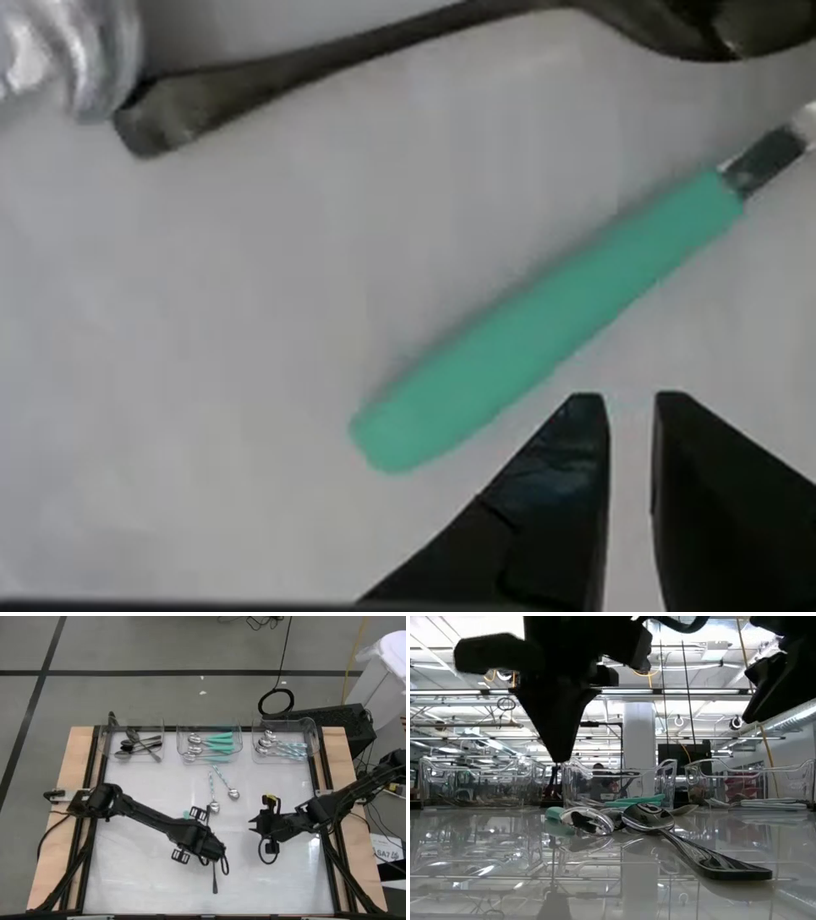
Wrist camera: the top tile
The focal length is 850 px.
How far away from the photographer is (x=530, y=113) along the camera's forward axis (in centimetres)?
15.7

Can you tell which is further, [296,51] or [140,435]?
[140,435]

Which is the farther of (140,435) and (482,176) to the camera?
(140,435)

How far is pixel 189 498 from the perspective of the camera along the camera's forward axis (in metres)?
0.256

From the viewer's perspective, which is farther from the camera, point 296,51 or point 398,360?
point 398,360

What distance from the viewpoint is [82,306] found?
0.237m

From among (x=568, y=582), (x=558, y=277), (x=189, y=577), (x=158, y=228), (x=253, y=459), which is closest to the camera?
(x=568, y=582)

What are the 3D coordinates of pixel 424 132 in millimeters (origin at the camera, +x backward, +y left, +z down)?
(-169, -4, -34)

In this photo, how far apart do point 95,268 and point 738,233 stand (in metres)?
0.160

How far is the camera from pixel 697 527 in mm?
78

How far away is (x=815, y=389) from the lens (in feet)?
0.512

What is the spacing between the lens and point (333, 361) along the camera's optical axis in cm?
20.8

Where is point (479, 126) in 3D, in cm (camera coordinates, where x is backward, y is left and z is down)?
(-16.3, -1.4, -3.5)

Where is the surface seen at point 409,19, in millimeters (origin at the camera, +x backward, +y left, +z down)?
(-152, -1, -51)

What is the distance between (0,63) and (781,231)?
17.8 cm

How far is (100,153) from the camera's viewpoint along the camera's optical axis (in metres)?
0.209

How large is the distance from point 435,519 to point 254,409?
0.054 m

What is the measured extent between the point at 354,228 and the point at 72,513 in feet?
0.516

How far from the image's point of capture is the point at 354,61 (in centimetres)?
16.0

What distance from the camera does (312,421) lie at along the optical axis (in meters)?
0.220

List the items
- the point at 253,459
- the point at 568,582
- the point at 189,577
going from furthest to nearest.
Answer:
1. the point at 189,577
2. the point at 253,459
3. the point at 568,582

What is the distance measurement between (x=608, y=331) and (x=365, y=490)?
0.085 m

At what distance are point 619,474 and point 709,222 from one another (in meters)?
0.070
